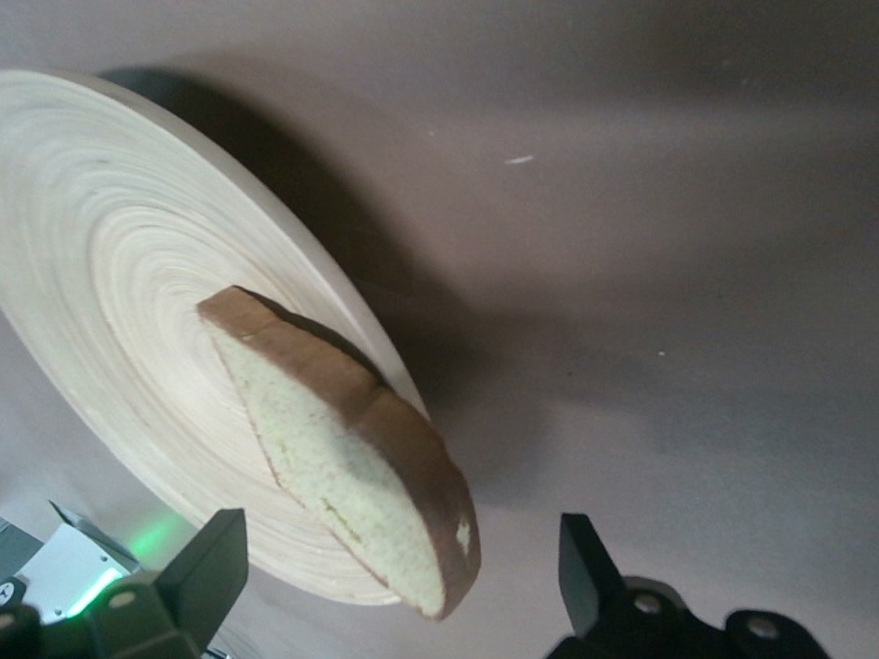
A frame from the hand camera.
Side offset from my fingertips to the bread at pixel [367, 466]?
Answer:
left 1.4 cm
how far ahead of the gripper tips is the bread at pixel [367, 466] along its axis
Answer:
1.1 cm
